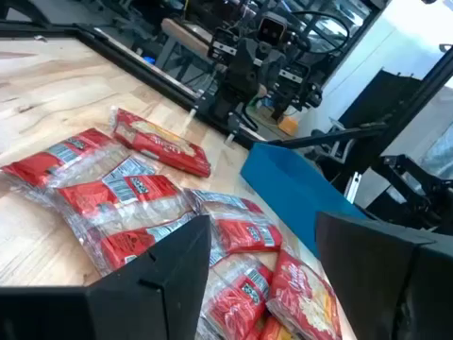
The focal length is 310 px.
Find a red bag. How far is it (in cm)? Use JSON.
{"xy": [142, 136], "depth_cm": 40.8}
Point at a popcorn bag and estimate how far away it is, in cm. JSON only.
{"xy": [109, 207], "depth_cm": 28.5}
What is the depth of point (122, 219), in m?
0.285
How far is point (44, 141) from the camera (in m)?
0.320
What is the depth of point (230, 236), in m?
0.356
